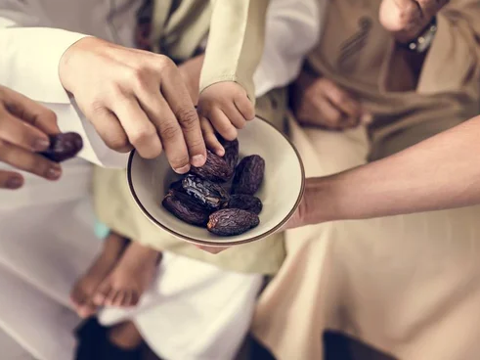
Find the distance between the dried date seen at (232, 222) and the camera. Round it. Reply in plain English. Maybe 74 cm.
Give me the range from the camera to the brown ceramic bowl seen at (270, 190). Round it. Reply in plain English. That's 79 cm.
Camera-to-wristwatch range? Round it. Reply in plain English. I'd say 89 cm.
Give the depth of the point at (101, 180) relative to the camera. Round it. Reply in plain English. Close to 98 cm.
